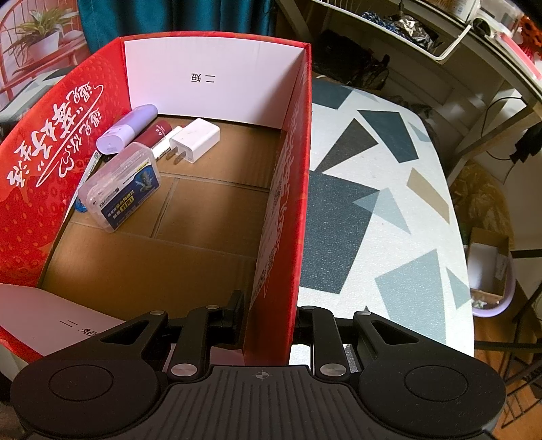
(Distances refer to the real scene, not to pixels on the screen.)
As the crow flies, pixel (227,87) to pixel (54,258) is 26.8 cm.
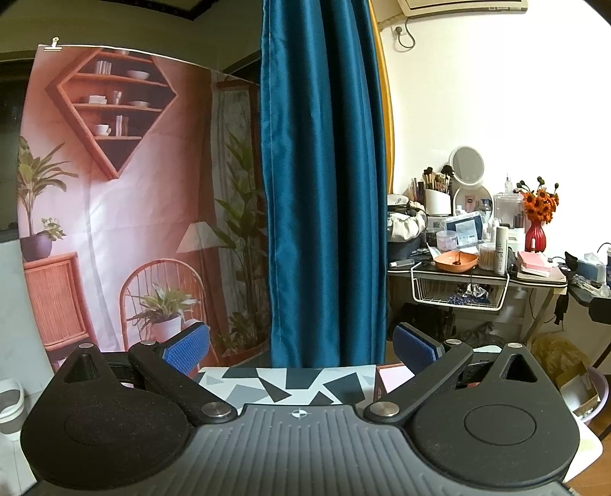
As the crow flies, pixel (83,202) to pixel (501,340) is 184.6 cm.
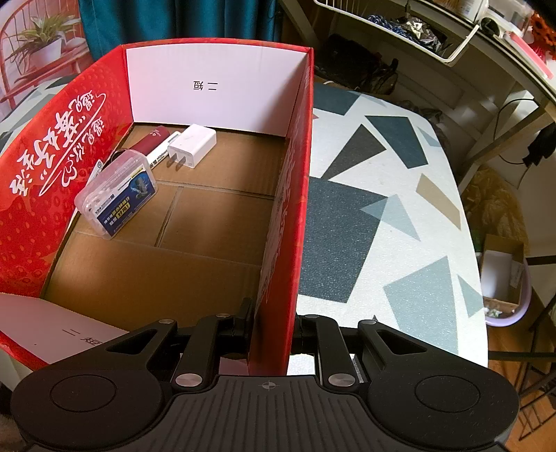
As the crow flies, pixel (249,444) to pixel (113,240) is 23.1 cm.
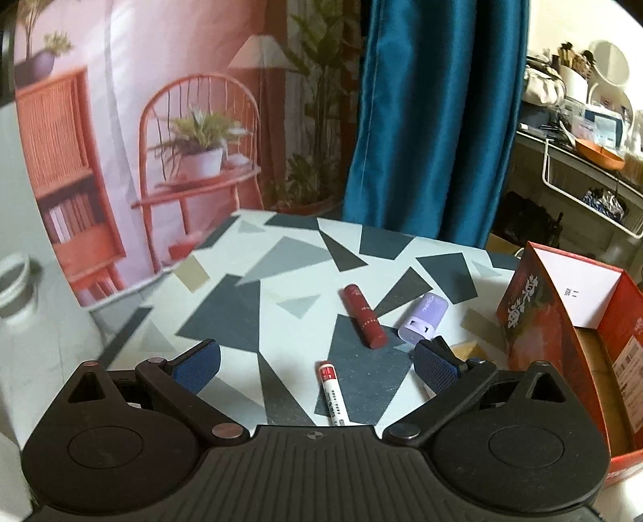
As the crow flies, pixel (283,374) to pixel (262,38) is 95.3 cm.
